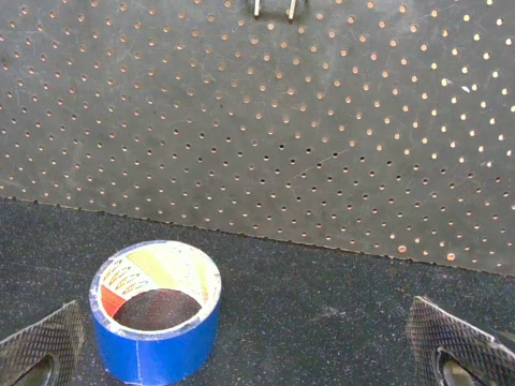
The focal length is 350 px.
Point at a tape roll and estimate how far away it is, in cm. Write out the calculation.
Pixel: (151, 357)
Opposite edges: (92, 313), (218, 313)
Size in the image = 218 - 92 = 126 px
Actual size: about 7.8 cm
Depth = focal length * actual size / size in the image = 350 * 7.8 / 126 = 21.7 cm
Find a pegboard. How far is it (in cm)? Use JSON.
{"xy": [366, 128], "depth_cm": 32.0}
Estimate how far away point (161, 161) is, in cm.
35.4
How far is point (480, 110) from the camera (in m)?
0.305
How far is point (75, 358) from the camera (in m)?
0.093
